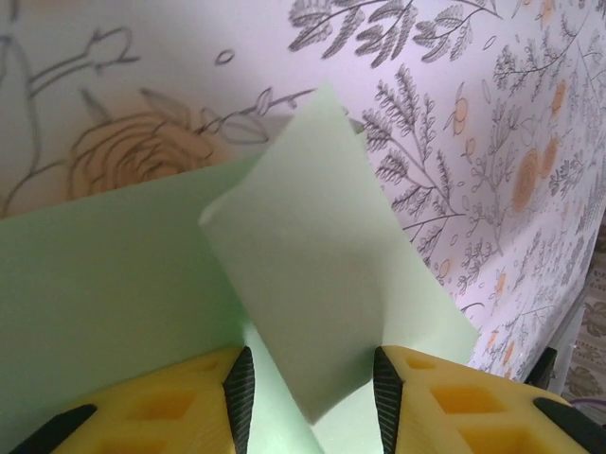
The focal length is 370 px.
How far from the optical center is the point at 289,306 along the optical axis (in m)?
0.094

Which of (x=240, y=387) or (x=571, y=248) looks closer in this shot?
(x=240, y=387)

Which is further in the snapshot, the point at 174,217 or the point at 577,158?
the point at 577,158

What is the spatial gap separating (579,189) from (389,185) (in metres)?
0.310

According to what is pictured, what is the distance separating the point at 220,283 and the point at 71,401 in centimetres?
3.5

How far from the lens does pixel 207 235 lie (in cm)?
7.8

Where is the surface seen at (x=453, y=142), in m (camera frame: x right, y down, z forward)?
(0.057, -0.033, 0.143)

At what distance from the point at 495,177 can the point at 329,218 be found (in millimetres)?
126

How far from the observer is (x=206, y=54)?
6.8cm

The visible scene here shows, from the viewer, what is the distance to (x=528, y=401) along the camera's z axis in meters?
0.062

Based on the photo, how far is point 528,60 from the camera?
0.574 ft

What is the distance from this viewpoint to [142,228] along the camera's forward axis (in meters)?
0.068

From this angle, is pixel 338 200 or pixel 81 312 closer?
pixel 81 312

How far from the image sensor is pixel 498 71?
15.5 cm

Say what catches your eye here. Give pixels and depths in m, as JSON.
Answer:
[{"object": "paper plane", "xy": [312, 274], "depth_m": 0.097}]

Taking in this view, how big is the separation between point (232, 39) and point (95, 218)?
42 mm

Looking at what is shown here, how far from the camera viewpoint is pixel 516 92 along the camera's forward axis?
0.574ft

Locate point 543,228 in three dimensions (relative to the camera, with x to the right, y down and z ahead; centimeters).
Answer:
(18.3, 0.1, 28.1)
